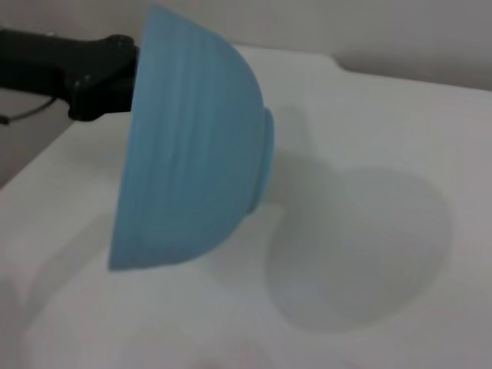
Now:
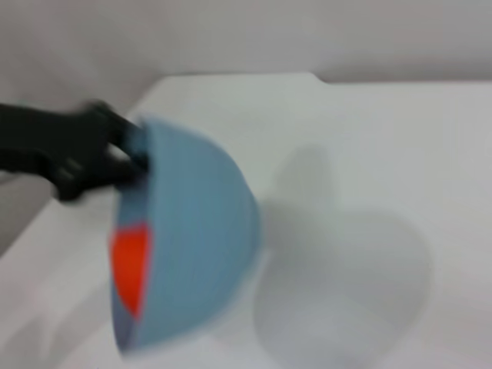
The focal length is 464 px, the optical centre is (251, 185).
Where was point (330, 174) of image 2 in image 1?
[337, 166]
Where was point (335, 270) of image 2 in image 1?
[331, 274]
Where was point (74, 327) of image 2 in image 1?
[44, 291]
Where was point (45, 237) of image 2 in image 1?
[23, 188]
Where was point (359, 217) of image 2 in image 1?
[364, 219]
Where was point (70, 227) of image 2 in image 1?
[50, 181]
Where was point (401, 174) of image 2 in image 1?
[415, 177]
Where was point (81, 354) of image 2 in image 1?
[49, 321]
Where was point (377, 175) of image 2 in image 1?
[388, 175]
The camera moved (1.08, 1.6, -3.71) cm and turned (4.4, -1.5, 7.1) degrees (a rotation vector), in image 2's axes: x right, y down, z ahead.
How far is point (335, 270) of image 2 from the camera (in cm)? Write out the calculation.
Same point in image 1: (331, 274)
Lens distortion: small
With the camera's turn undone = (331, 274) rotated by (-4.4, 1.5, -7.1) degrees = (358, 300)
Shift in y = 300 - 270 = 30 px
Pixels from centre = 300 - 185 = 115 px
Depth = (focal length * move down - pixels from centre * move ahead) / shift = (464 * 1.6 - 115 * (-3.71)) / 30 = (742.4 - (-426.65)) / 30 = 1169.05 / 30 = 39.0 cm
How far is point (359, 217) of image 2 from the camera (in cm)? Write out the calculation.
Same point in image 1: (364, 219)
Lens distortion: small
With the camera's turn undone = (364, 219) rotated by (-4.4, 1.5, -7.1) degrees = (383, 240)
Shift in x = 383 - 359 = 24 px
Pixels from centre = 383 - 251 = 132 px
Depth = (focal length * move right - pixels from centre * move ahead) / shift = (464 * 1.08 - 132 * (-3.71)) / 24 = (501.12 - (-489.72)) / 24 = 990.84 / 24 = 41.3 cm
